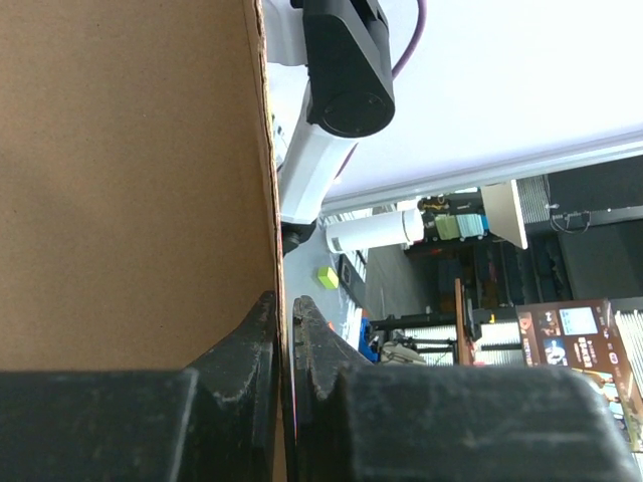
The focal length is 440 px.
1. Roughly how much farther back than the surface at (452, 167) is the surface at (551, 260)? Reply in plain English.
The range offset of the surface at (551, 260) beyond the surface at (452, 167) is 190.0 inches.
2. How far does the surface at (250, 321) lie from the point of view of this shot? Reply in plain English.
The surface at (250, 321) sits 4.2 inches from the camera.
3. Report the depth value at the surface at (95, 351). Reply in plain English.
The range from the camera to the surface at (95, 351) is 6.5 inches.
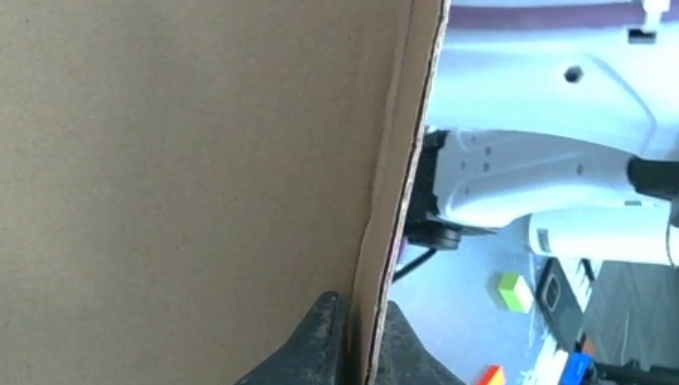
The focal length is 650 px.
4. Roughly how much farther back than the surface at (633, 12) is the surface at (540, 321)? Reply in plain English.
The range offset of the surface at (540, 321) beyond the surface at (633, 12) is 28.0 inches.
5. How far does the surface at (628, 357) lie from the point of view of this shot? Reply in plain English.
The surface at (628, 357) sits 147.4 inches from the camera.
6. Report the depth value at the surface at (430, 306). Reply in plain English.
The range from the camera to the surface at (430, 306) is 27.4 inches.
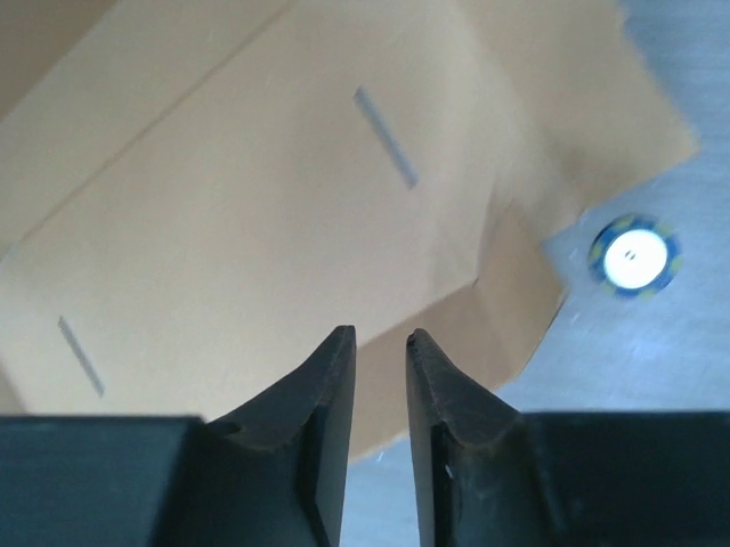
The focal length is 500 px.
7. Roughly how much farther back than the surface at (613, 225) is the surface at (301, 299)? Reply in plain English.
The range offset of the surface at (301, 299) beyond the surface at (613, 225) is 2.1 inches.
8. How far does the surface at (321, 377) lie from the point of view of this shot? Reply in plain English.
The surface at (321, 377) sits 4.0 inches from the camera.
9. Report the depth value at the surface at (667, 25). Reply in plain English.
The range from the camera to the surface at (667, 25) is 8.7 inches.
